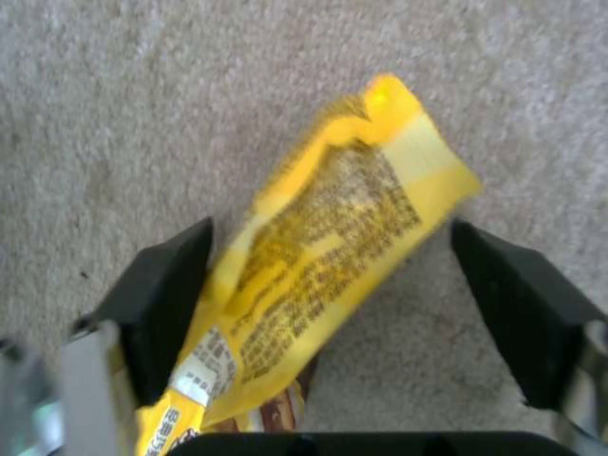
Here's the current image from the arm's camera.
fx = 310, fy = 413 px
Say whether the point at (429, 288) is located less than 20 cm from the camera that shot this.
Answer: yes
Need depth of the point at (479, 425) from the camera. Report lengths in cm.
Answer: 12.9 cm
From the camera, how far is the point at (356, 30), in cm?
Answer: 11.5 cm
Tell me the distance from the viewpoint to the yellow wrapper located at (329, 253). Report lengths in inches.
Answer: 4.2 in
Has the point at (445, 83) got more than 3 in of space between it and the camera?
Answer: yes
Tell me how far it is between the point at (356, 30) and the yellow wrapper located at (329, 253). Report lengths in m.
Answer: 0.064 m
